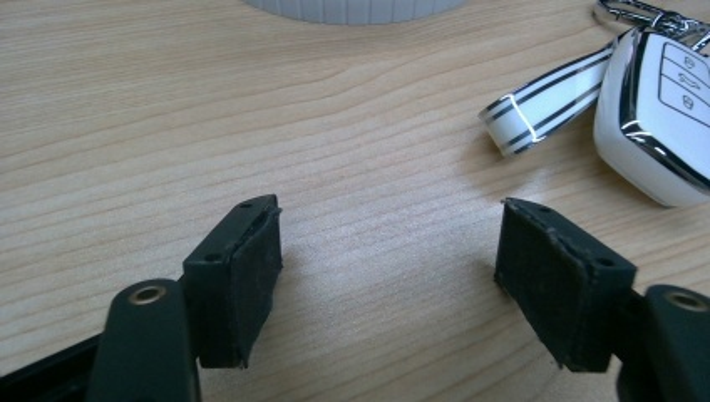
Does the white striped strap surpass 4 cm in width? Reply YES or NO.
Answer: NO
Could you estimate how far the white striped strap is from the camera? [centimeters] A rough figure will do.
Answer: 11 cm
